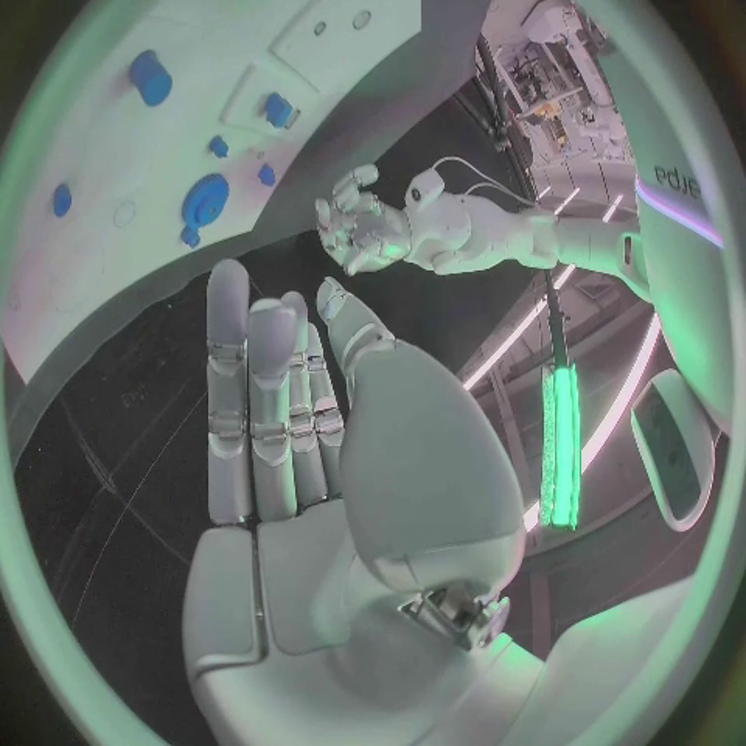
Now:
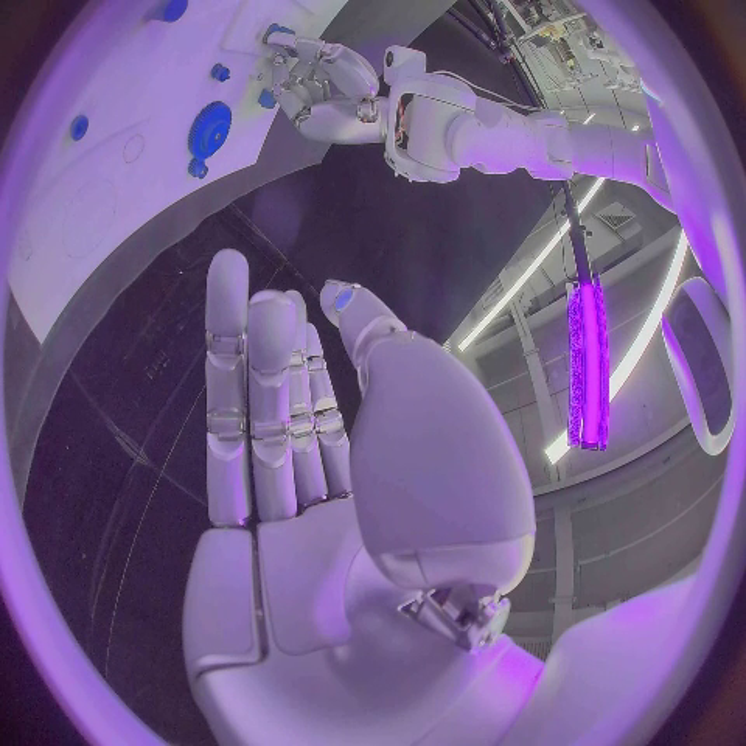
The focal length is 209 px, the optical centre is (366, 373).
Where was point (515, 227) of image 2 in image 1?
[497, 302]
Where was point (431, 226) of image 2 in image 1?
[417, 298]
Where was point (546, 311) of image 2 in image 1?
[524, 378]
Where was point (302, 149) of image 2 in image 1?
[299, 216]
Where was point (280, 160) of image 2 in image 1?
[276, 226]
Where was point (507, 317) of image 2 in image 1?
[487, 383]
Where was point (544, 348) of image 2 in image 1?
[522, 415]
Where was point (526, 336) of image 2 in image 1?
[504, 403]
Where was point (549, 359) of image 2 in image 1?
[526, 425]
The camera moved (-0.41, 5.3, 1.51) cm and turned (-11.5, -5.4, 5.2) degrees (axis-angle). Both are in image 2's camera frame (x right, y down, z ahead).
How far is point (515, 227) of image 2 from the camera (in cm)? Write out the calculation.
Match in image 1: (497, 302)
Lens distortion: too large to triangulate
Estimated depth ≈ 100.3 cm
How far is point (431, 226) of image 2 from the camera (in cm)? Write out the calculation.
Match in image 1: (417, 298)
Lens distortion: too large to triangulate
Estimated depth ≈ 96.9 cm
